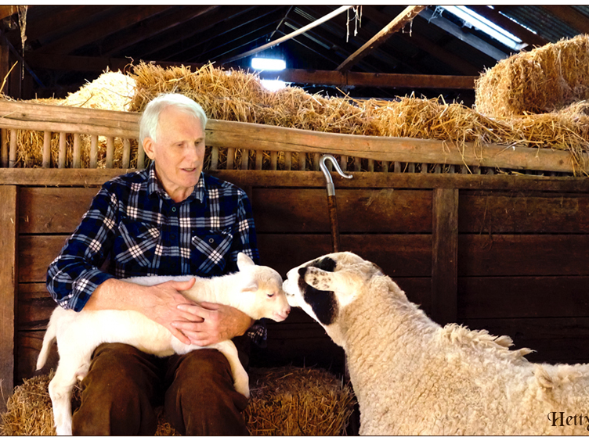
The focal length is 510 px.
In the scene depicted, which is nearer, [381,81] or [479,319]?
[479,319]

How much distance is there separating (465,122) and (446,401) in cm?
223

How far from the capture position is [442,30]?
360 inches

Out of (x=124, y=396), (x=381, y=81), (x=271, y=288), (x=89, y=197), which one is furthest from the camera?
(x=381, y=81)

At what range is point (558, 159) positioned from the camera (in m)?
3.71

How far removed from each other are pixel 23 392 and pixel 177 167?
1535 millimetres

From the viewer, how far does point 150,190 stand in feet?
9.62

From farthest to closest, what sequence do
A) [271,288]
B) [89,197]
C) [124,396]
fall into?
1. [89,197]
2. [271,288]
3. [124,396]

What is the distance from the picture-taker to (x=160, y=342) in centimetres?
263

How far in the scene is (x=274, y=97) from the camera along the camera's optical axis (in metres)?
3.77

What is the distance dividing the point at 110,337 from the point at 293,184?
1523 millimetres

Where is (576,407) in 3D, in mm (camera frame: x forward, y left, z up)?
(1853, -1038, -689)

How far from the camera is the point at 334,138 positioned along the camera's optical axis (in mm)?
3516

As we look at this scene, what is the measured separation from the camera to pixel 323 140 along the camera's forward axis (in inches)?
137

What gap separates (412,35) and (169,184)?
8.05m

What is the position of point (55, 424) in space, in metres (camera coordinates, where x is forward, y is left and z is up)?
(2.61, 1.21, -1.04)

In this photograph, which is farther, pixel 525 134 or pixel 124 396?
pixel 525 134

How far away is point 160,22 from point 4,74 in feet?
9.35

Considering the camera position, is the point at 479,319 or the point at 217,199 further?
the point at 479,319

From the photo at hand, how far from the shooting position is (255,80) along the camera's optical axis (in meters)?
3.79

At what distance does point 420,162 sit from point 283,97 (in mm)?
1108

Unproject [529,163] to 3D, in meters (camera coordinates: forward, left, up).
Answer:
(3.69, -1.71, 0.42)

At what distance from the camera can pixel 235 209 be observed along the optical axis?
3.05 m
